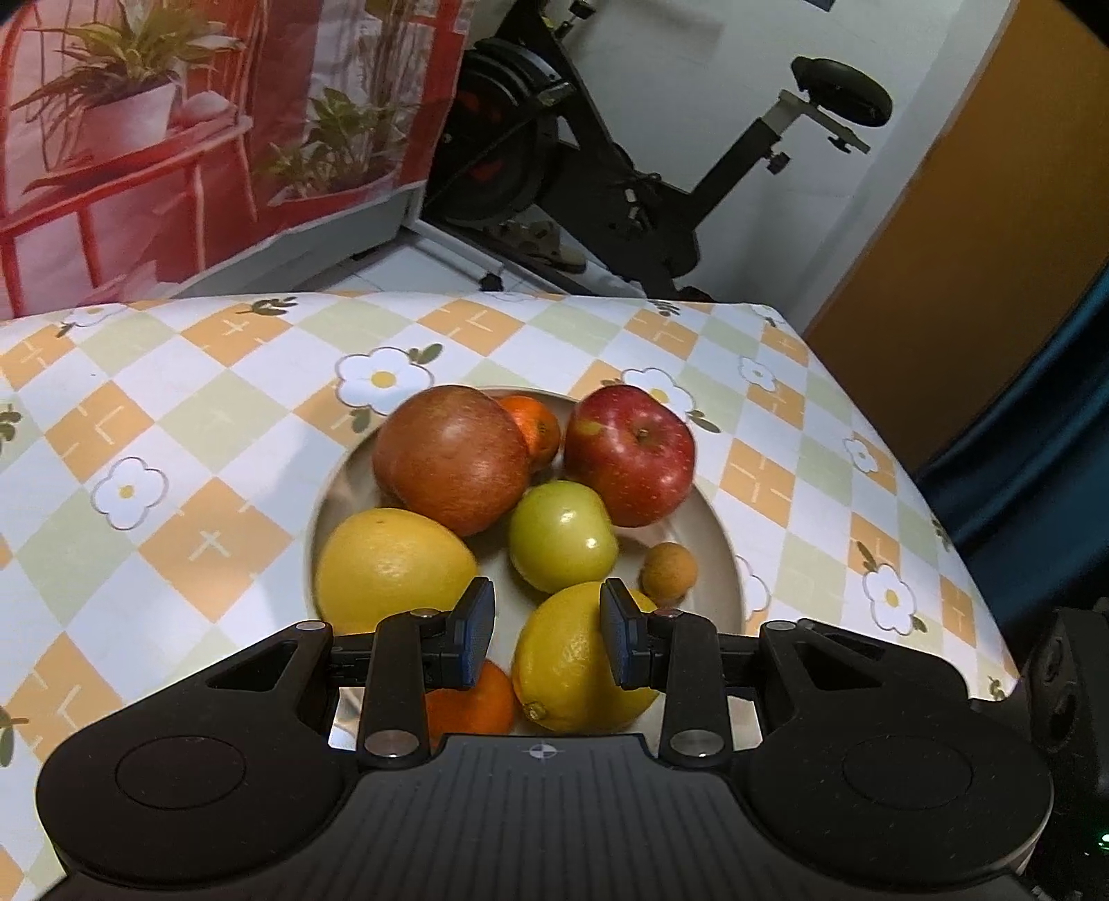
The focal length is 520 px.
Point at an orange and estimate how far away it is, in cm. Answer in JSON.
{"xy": [537, 423], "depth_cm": 24.4}
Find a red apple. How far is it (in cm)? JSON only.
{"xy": [629, 448], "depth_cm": 22.3}
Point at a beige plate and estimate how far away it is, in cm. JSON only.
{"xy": [694, 527], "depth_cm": 26.0}
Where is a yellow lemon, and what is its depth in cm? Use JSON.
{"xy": [387, 561], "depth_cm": 16.1}
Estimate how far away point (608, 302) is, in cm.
41.6
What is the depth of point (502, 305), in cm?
36.4
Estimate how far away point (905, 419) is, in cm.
69.6
